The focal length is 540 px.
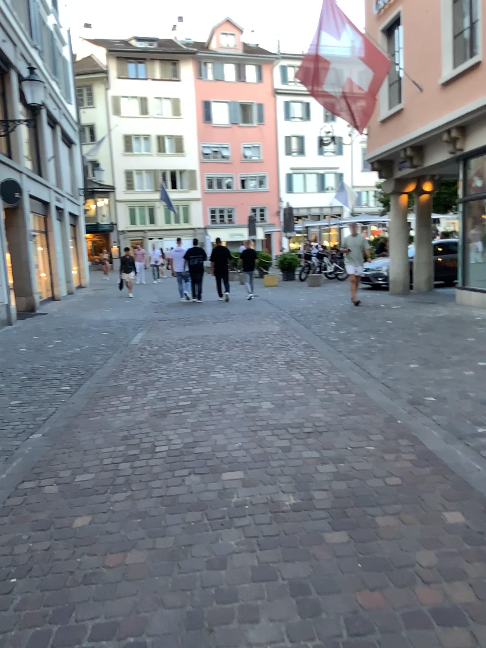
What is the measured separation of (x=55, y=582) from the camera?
2.16 m

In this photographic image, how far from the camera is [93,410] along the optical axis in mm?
4590

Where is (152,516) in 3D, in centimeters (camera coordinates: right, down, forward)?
(-45, 99, 266)

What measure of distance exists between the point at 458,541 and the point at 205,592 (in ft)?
3.60

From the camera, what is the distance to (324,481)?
295cm

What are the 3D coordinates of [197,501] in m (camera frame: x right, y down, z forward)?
(-0.23, 0.96, 2.79)

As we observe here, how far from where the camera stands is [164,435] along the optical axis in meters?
3.83

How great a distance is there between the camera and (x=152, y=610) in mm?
1953

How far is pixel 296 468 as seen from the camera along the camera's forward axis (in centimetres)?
313

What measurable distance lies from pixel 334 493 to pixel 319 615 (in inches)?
37.7

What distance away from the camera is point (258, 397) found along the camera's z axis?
181 inches

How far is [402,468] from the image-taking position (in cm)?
306

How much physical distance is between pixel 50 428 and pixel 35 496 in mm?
1248

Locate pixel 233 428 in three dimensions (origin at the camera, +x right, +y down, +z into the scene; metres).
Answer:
(-0.07, 0.81, 3.90)

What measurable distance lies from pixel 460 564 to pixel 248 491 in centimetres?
112

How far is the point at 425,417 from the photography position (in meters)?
3.88
